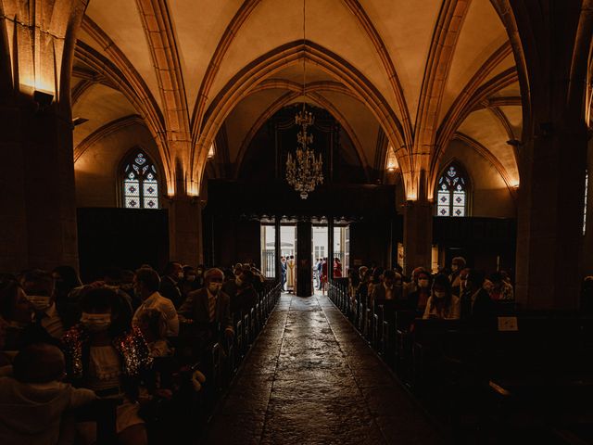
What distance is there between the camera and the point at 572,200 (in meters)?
5.80

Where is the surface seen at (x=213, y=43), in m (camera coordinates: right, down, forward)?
(-2.69, -5.82, 10.99)

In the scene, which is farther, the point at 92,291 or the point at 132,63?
the point at 132,63

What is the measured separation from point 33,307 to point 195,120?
10011 mm

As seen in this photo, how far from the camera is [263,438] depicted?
3.59 meters

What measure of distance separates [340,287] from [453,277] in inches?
172

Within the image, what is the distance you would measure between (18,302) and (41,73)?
3651mm

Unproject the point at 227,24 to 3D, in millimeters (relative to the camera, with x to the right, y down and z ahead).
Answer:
(-2167, -6210, 10625)

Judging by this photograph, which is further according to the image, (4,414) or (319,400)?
(319,400)

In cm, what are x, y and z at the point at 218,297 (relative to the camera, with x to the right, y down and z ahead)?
(-111, 106, 479)

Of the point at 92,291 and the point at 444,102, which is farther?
the point at 444,102

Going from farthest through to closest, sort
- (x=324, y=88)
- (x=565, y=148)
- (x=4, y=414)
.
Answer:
(x=324, y=88)
(x=565, y=148)
(x=4, y=414)

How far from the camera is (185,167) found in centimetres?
1244

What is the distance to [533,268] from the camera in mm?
6090

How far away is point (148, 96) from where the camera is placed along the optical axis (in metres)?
11.8

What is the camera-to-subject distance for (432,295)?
4914 mm

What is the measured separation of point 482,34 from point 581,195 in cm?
727

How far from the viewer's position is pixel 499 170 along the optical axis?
64.4ft

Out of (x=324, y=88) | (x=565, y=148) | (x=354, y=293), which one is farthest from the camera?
(x=324, y=88)

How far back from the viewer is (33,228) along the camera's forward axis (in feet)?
16.6

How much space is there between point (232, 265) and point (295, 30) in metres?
11.1

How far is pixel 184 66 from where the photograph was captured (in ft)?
36.9

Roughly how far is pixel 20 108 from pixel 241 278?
4.51m
